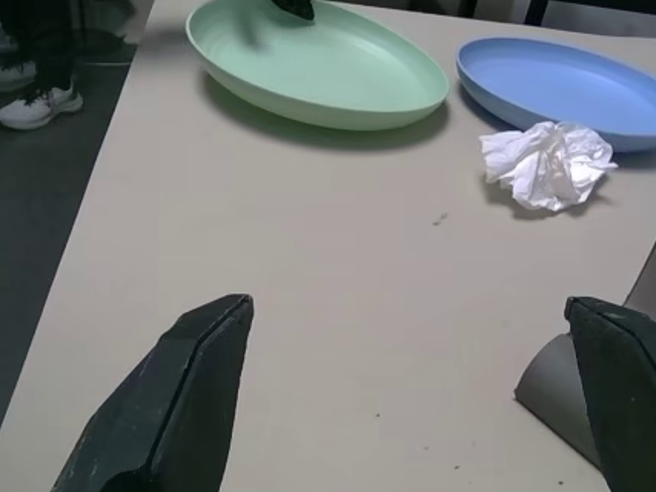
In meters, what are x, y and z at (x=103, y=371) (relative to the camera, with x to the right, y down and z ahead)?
(-0.078, 0.044, 0.213)

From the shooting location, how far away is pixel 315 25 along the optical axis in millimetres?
533

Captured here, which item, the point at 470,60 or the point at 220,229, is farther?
the point at 470,60

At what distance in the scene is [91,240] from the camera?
0.266 meters

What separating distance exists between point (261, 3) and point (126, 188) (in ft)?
0.903

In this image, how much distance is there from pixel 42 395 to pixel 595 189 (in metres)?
0.341

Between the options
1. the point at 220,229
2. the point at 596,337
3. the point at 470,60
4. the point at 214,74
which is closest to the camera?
the point at 596,337

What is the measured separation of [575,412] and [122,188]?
0.229m

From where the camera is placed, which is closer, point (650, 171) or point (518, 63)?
point (650, 171)

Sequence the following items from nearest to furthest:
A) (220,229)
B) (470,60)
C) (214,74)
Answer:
1. (220,229)
2. (214,74)
3. (470,60)

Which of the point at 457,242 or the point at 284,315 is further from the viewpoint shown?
the point at 457,242

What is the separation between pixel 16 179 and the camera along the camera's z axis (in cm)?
151.8

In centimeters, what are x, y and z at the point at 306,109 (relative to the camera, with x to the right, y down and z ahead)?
(-1.3, -8.4, 37.6)

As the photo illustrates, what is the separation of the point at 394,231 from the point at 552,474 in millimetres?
145

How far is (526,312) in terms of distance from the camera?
0.279 metres

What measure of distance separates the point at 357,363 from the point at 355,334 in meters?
0.016

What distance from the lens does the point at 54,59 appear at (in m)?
1.682

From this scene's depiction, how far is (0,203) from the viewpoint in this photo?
4.685ft

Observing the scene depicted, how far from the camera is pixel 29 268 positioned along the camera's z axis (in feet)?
4.176

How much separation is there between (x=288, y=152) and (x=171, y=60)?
13.8cm

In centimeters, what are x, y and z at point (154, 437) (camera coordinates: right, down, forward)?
(-2.3, 2.5, 7.9)

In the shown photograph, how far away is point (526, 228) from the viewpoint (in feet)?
1.108

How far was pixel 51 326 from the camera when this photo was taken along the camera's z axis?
22.3cm
